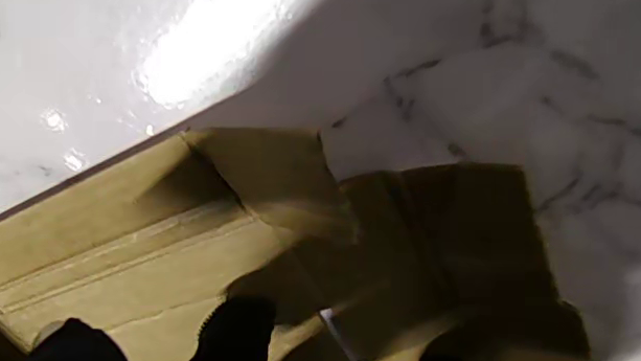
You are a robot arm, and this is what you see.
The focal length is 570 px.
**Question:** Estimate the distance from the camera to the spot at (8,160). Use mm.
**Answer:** 146 mm.

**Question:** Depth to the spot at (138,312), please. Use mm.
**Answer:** 153 mm.

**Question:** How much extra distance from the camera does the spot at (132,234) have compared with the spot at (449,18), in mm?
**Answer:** 24 mm.

